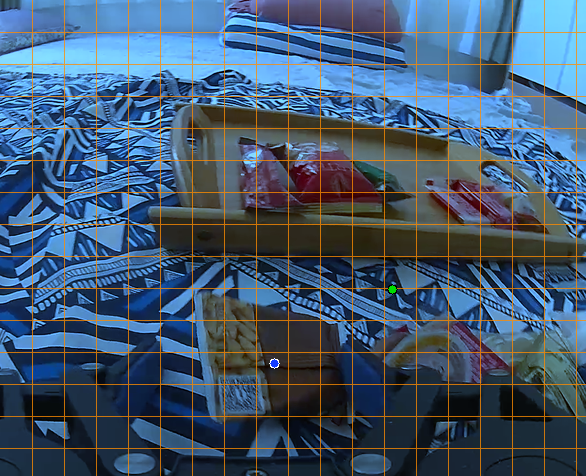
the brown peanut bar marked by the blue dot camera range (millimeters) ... 135
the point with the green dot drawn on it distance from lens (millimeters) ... 232
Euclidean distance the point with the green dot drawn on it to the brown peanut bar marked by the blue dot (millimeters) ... 118
